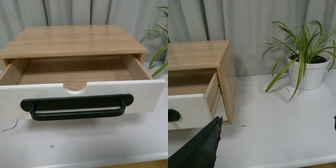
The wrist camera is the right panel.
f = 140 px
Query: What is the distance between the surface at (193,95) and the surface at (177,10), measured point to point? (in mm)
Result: 480
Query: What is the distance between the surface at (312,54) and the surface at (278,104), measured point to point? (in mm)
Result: 244
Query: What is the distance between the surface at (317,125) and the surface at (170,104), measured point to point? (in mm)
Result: 399
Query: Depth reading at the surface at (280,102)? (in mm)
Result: 534
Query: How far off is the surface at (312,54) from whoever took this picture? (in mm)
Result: 550
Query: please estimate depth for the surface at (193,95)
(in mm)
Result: 252
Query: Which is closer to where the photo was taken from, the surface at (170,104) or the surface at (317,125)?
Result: surface at (170,104)
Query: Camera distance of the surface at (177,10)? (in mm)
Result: 566
